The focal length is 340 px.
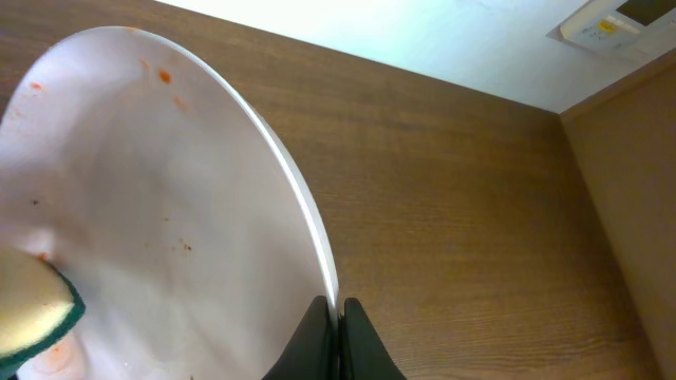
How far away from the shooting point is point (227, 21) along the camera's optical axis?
1.328 ft

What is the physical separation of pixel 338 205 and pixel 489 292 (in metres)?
0.223

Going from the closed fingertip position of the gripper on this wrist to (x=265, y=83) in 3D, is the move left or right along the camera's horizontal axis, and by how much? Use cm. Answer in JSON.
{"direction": "left", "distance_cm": 8.0}

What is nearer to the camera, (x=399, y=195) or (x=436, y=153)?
(x=399, y=195)

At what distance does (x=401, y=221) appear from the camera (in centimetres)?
40.4

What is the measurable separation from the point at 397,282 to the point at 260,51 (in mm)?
311

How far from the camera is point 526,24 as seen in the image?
46.6cm

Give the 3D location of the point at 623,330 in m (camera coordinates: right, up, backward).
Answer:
(0.435, -0.214, -0.512)

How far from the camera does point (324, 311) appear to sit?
0.082 meters

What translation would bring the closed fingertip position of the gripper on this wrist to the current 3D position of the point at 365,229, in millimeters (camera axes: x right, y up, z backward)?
(34, -10, -282)

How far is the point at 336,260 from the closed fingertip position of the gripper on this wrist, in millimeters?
255

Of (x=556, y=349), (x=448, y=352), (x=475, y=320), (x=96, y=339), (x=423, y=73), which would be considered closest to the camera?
(x=96, y=339)

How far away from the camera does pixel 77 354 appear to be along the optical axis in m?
0.154

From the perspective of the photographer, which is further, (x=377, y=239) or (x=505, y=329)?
(x=505, y=329)

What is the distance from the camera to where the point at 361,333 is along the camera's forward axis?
0.234ft

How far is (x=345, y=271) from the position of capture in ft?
1.135

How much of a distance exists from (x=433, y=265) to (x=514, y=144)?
0.308 meters

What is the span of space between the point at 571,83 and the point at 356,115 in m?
0.439

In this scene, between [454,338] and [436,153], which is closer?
[454,338]

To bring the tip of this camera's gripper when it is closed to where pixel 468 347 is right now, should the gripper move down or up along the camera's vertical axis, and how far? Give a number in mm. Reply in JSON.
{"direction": "down", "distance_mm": 141}

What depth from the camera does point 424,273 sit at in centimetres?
38.8

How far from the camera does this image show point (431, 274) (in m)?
0.392

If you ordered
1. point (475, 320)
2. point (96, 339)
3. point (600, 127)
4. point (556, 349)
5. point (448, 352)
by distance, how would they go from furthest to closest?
point (600, 127) > point (556, 349) > point (475, 320) > point (448, 352) > point (96, 339)

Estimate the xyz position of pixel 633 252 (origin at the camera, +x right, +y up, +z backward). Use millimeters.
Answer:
(495, -106, -563)

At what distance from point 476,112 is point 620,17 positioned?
0.209 meters

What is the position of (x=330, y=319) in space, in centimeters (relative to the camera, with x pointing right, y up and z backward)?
(-0.1, -3.1, -8.1)

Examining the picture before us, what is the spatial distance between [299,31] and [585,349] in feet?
1.866
